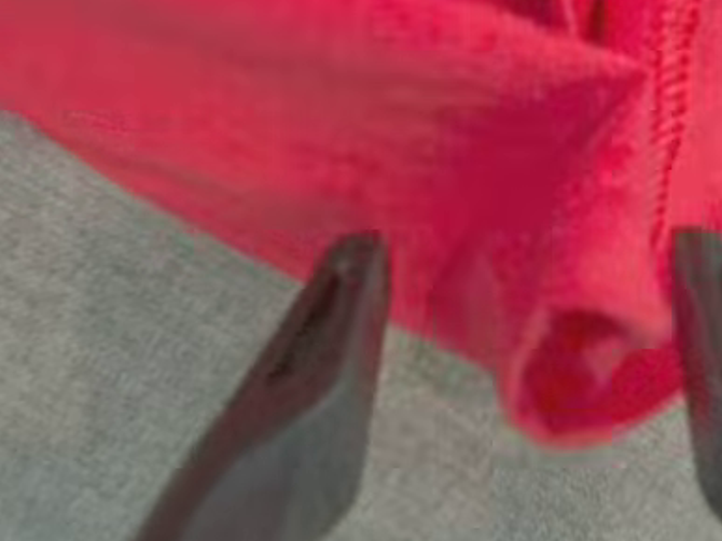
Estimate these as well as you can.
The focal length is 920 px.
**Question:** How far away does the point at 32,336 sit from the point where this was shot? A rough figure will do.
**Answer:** 14 cm.

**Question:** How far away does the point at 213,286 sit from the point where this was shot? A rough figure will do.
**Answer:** 13 cm.

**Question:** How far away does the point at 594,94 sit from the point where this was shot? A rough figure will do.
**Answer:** 11 cm.

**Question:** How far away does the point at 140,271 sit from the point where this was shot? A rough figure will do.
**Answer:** 13 cm.

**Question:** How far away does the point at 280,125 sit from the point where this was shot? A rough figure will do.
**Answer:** 12 cm.

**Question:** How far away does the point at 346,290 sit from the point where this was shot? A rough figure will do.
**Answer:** 10 cm.

